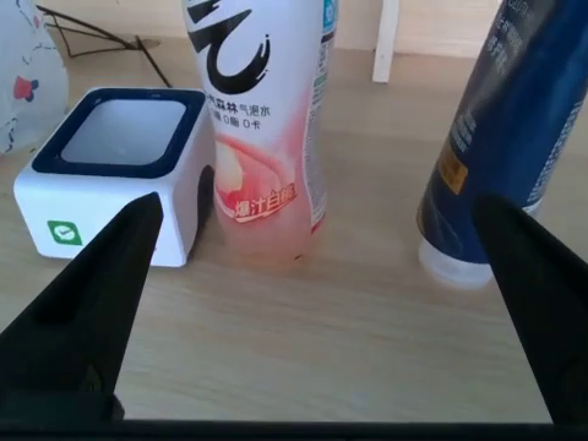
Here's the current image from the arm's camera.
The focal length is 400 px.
Input: What depth would a depth sensor at the camera report for the white scanner box seen at (120, 172)? If something is missing from the image, reply "N/A".
Output: Relative to the camera, the white scanner box seen at (120, 172) sits at a depth of 0.212 m.
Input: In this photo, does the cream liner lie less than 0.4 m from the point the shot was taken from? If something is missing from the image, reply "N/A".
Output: N/A
Input: Where in the image do you see a dark blue tube, and how far from the camera (in metres)? If something is missing from the image, reply "N/A".
Output: (518, 135), 0.156 m
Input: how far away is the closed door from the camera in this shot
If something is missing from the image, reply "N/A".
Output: N/A
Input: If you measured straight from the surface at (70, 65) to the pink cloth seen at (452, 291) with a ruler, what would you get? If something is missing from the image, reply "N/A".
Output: N/A
Input: Point to the pink drink bottle, then give the depth in metres. If something is missing from the image, reply "N/A".
Output: (265, 116), 0.173 m
